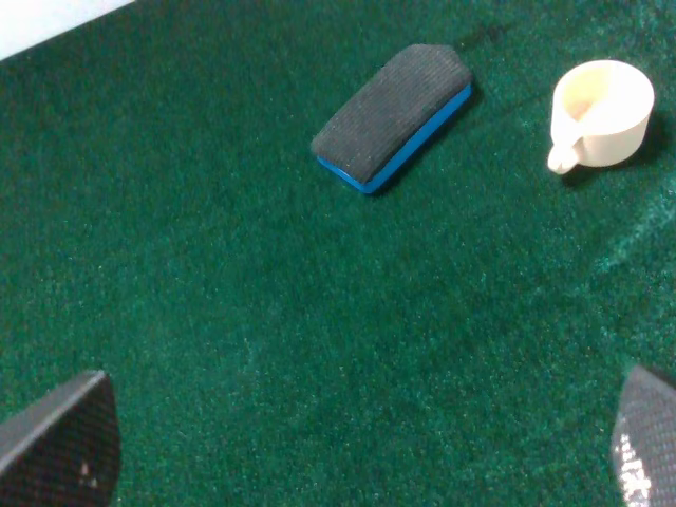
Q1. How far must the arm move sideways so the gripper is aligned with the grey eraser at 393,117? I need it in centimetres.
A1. right by 3.0 cm

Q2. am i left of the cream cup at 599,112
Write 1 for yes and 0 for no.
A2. 1

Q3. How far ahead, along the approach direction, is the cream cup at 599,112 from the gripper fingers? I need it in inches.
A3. 11.5 in

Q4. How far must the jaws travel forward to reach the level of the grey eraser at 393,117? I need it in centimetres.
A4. 30.8 cm

